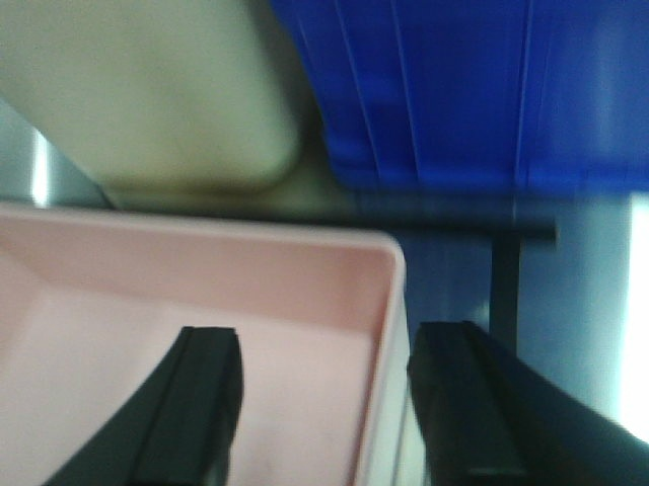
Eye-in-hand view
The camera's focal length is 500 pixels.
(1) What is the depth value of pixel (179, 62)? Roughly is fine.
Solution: 31 centimetres.
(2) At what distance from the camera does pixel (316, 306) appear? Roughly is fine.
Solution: 30 centimetres.
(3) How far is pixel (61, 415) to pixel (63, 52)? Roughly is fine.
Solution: 24 centimetres.
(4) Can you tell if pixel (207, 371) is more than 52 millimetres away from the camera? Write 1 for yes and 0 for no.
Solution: 1
